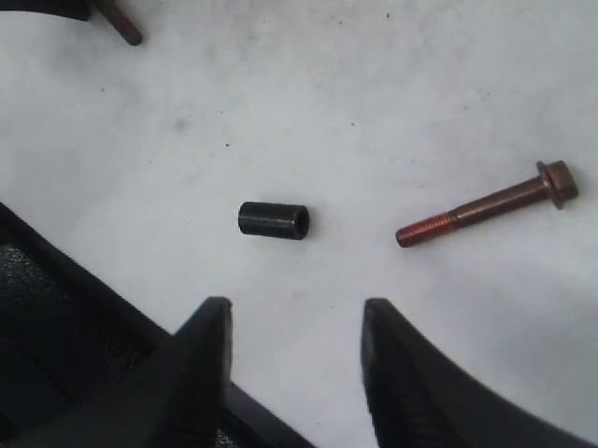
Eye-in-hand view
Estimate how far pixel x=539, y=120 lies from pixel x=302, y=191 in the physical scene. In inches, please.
4.3 in

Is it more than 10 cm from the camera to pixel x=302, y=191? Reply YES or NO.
YES

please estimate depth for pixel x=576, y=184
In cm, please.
18.1 cm

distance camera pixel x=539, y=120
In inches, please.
7.3 in

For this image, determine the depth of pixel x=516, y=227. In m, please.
0.191 m

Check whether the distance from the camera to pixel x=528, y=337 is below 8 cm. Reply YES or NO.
NO

